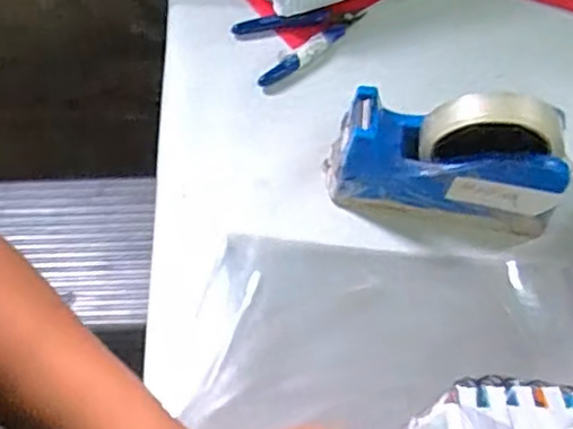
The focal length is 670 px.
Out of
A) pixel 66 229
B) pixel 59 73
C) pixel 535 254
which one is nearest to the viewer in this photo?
pixel 535 254

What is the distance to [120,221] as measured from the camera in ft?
3.18

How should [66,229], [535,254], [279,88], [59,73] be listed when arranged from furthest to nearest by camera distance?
[59,73] → [66,229] → [279,88] → [535,254]

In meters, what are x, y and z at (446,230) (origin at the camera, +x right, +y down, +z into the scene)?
(0.120, 0.012, 0.511)

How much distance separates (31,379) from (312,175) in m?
0.29

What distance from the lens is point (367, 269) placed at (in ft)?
1.64

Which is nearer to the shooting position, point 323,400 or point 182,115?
point 323,400

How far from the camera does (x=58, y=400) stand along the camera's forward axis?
29.9 cm

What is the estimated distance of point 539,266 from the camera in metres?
0.51

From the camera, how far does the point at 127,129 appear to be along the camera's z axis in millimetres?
1268

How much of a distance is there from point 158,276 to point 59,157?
898mm

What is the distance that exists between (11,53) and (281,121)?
33.96 inches

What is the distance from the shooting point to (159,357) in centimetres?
45.1

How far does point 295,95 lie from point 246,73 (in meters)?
0.05

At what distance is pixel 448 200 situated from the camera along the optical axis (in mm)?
504

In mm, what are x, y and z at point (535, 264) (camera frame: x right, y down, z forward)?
(183, 37, 508)

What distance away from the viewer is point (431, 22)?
59.8 cm

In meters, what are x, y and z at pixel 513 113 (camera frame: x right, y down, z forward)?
(0.145, -0.065, 0.435)

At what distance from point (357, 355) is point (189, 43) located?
1.001 ft

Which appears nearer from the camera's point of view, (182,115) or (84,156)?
(182,115)

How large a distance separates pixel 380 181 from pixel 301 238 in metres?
0.07

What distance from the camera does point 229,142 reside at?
1.802 feet

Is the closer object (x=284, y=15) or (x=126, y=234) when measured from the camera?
(x=284, y=15)
